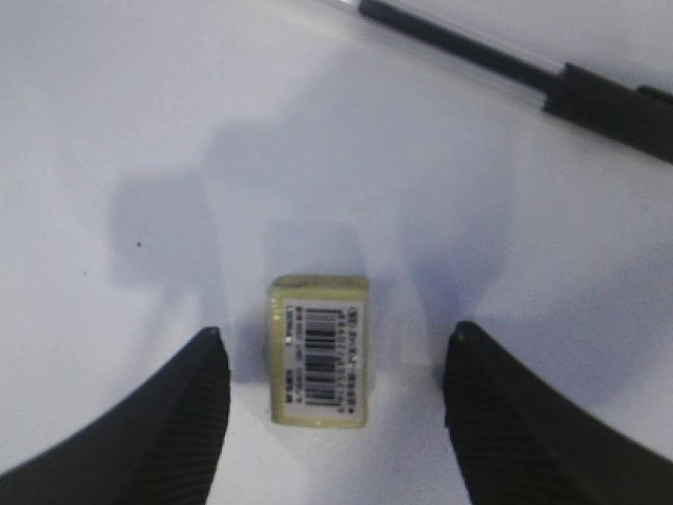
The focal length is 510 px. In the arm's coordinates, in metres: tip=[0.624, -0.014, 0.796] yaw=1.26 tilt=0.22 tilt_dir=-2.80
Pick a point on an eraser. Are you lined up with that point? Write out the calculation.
Eraser: pixel (319, 362)
Spot straight below the gripper: (333, 340)
Offset right in the picture ≈ -0.003 m
Offset up in the picture ≈ -0.002 m
Picture right, in the arm's axes = (cos(yaw), sin(yaw)) = (cos(1.26), sin(1.26)) = (0.306, 0.952)
Picture up, in the arm's axes = (-sin(yaw), cos(yaw)) = (-0.952, 0.306)
Move = offset right × picture right + offset up × picture up = -0.003 × (0.306, 0.952) + (-0.002) × (-0.952, 0.306) = (0.001, -0.003) m
Goal = tip + move = (0.624, -0.014) + (0.001, -0.003) = (0.625, -0.017) m
Distance to move = √(0.001² + (-0.003)²) = 0.003 m
Lined up (within 0.02 m)? 0.003 < 0.02, so yes
